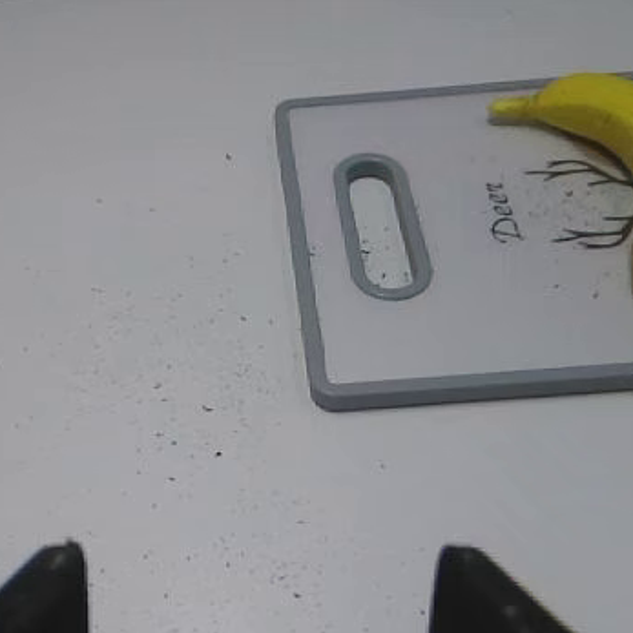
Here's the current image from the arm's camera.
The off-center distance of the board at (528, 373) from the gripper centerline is 0.126 m to the right.
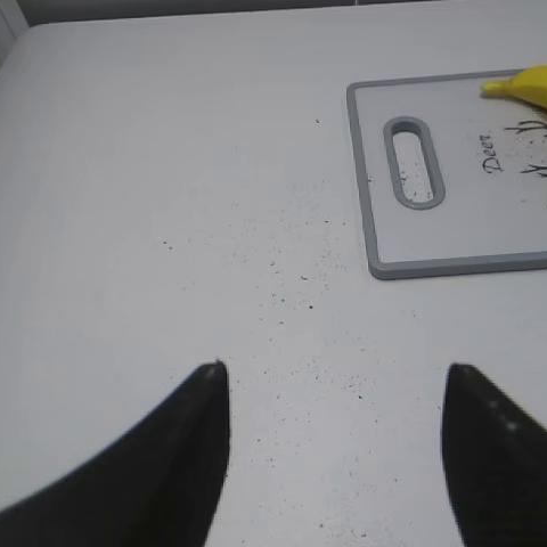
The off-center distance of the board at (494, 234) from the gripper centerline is 0.121 m to the right.
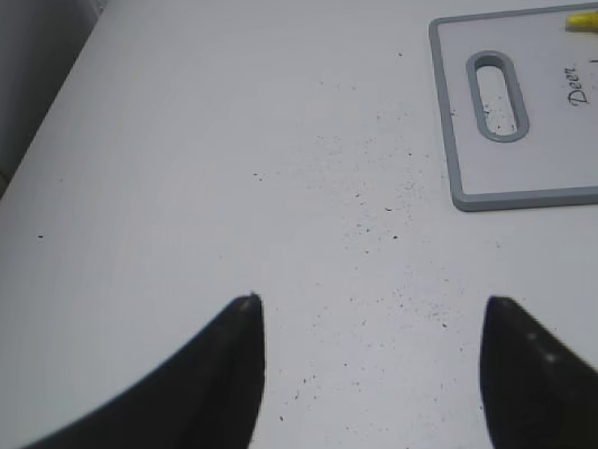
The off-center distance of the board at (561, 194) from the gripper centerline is 0.138 m to the right.
